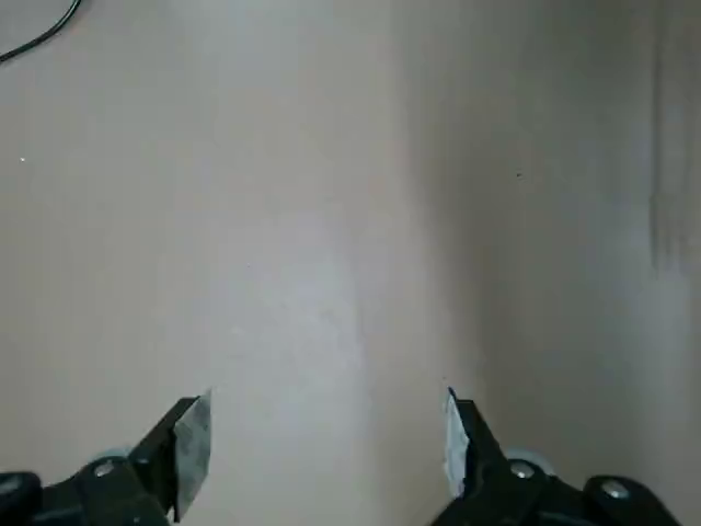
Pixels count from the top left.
Looking at this photo, what's the depth of point (213, 413)?
(a) 12.6 centimetres (b) 50.6 centimetres (c) 31.9 centimetres (d) 20.1 centimetres
b
Which one is closer to the lens, point (452, 83) or point (285, 495), in this image?
(a) point (452, 83) (b) point (285, 495)
a
I want to know how far point (505, 214) is from the camera.
(a) 43.6 centimetres (b) 22.1 centimetres
a
